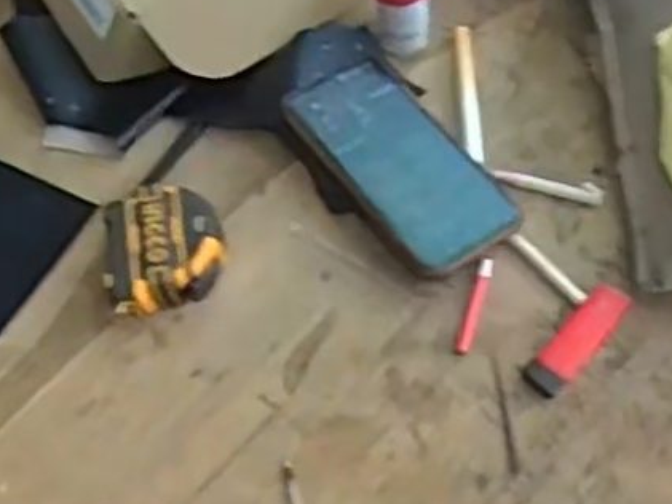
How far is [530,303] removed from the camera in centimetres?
62.4

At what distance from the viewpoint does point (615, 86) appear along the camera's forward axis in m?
0.670

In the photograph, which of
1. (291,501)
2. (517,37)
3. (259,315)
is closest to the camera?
(291,501)

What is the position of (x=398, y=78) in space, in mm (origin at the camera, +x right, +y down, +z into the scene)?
(42, -117, 701)

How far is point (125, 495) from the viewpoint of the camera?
0.593 metres

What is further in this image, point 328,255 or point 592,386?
point 328,255

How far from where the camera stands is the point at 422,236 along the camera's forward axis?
0.634 metres

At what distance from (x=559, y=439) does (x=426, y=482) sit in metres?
0.080

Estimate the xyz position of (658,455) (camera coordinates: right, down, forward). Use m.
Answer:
(0.182, 0.115, 0.571)

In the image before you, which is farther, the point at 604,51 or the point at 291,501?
the point at 604,51

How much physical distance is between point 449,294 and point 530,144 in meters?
0.128

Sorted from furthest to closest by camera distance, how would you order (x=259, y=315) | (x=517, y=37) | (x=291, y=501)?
(x=517, y=37) → (x=259, y=315) → (x=291, y=501)

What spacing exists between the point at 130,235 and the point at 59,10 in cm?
19.7

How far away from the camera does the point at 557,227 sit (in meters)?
0.663

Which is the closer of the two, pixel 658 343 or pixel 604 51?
pixel 658 343

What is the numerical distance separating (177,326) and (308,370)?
8.8cm

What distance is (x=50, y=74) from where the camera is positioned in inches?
29.04

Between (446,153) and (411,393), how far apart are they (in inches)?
6.28

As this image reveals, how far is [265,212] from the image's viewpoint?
68.6 centimetres

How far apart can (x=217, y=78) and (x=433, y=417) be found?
0.923ft

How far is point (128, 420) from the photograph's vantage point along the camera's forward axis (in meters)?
0.618

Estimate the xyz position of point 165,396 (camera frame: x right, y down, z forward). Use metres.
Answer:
(-0.101, 0.086, 0.622)

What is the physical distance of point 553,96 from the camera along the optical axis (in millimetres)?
709
